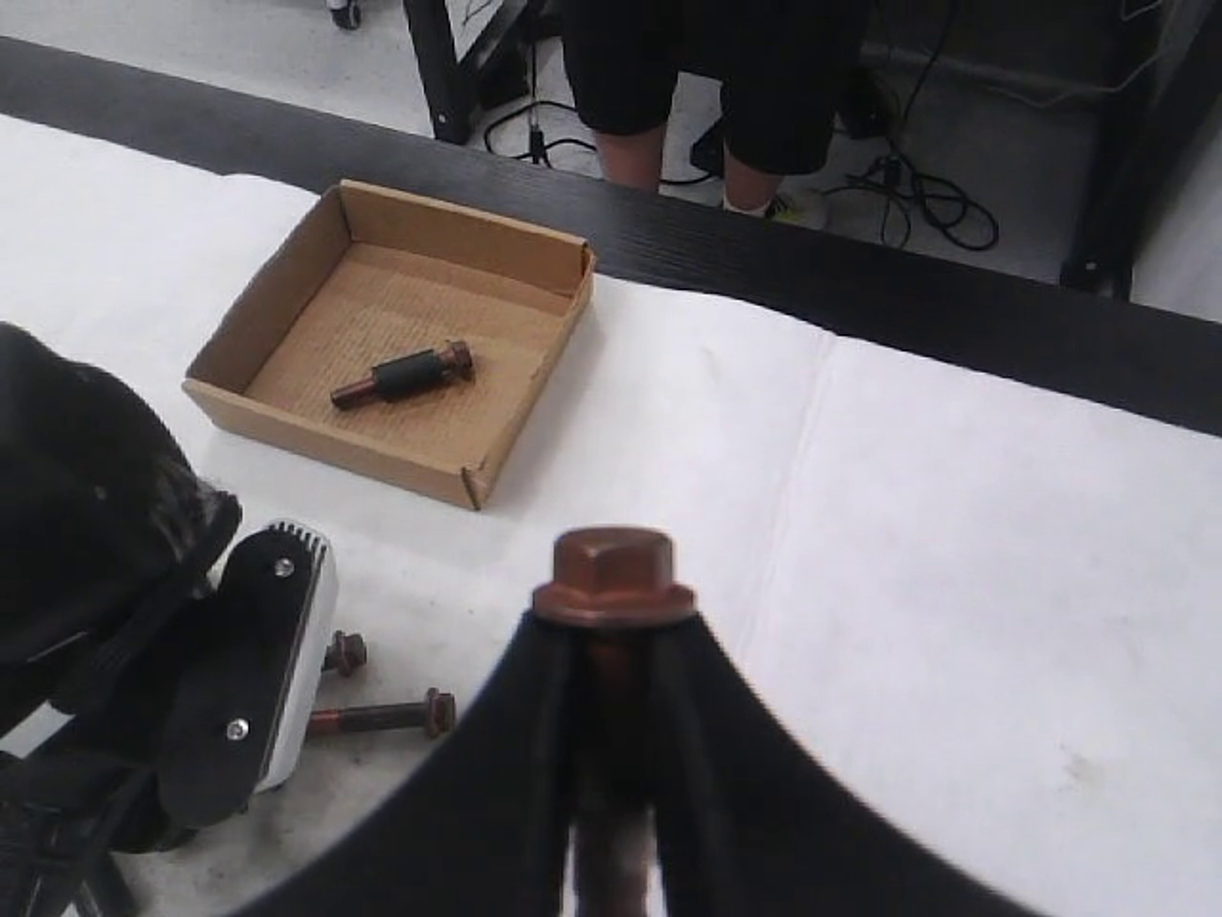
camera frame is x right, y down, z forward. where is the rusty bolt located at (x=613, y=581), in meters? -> (0.000, 0.020, 0.110)
